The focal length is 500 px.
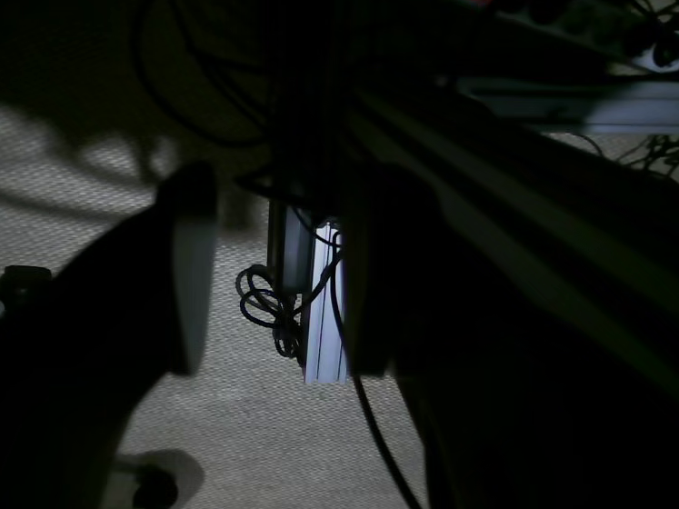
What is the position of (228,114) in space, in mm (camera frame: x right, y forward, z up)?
(-146, 628, 183)

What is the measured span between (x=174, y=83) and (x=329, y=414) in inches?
22.64

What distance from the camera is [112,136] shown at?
61.6 centimetres

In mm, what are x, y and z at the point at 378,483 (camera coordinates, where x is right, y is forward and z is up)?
(66, 923, -414)

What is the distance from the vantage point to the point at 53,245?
669mm

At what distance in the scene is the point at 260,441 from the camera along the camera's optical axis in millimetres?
852

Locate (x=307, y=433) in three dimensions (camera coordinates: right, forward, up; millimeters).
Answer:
(-58, 856, -305)

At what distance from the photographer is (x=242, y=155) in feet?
2.125

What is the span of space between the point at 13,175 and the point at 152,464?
539 mm

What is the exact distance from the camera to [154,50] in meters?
0.586

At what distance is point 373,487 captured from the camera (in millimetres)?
926

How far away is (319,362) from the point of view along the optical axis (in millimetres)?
593

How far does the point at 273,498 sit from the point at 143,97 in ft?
2.383

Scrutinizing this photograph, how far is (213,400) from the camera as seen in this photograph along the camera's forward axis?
80.5 centimetres

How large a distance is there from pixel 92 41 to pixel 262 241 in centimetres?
33.6

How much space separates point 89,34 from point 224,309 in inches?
16.25

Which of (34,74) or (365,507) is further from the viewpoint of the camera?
(365,507)

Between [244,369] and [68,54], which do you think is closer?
[68,54]

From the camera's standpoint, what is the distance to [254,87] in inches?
24.32

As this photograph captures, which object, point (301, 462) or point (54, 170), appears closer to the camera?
point (54, 170)

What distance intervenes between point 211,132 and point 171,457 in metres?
0.568
